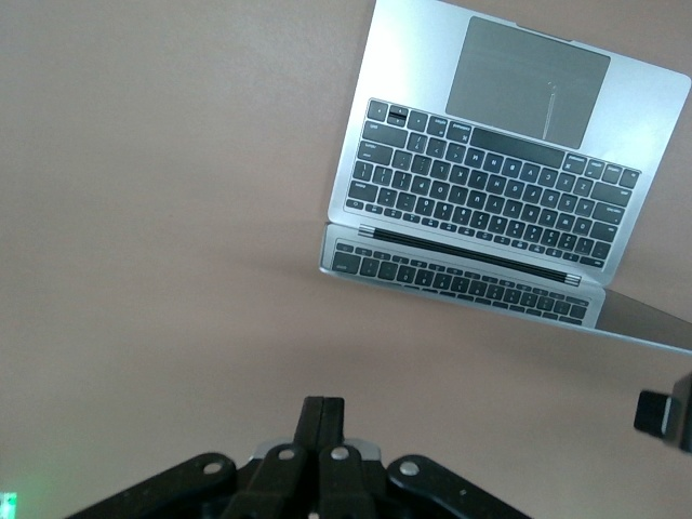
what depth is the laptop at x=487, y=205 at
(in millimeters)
407 millimeters

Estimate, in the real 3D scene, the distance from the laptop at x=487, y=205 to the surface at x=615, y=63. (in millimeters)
170 millimeters

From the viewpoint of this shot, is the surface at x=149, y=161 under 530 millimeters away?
yes

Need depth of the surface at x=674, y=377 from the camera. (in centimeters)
46.3 centimeters

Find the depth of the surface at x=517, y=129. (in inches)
15.3 inches

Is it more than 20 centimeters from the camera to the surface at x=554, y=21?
yes

